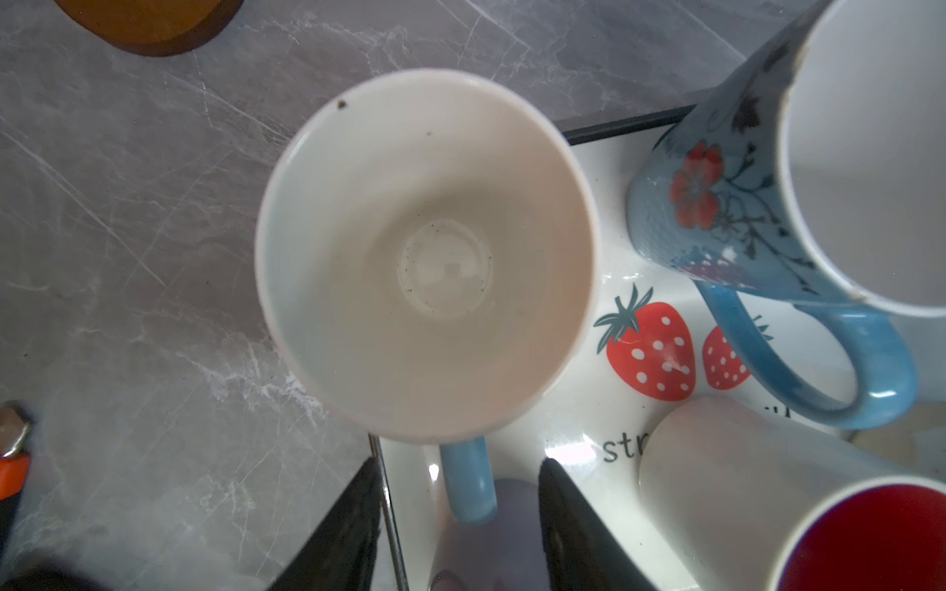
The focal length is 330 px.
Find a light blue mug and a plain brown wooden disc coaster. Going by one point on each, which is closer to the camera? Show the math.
Light blue mug: at (786, 198), depth ≈ 7.8 cm
Plain brown wooden disc coaster: at (149, 27), depth ≈ 17.2 cm
Depths: 7.8 < 17.2
Answer: light blue mug
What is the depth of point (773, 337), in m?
0.18
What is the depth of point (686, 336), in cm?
18.5
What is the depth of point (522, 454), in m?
0.19
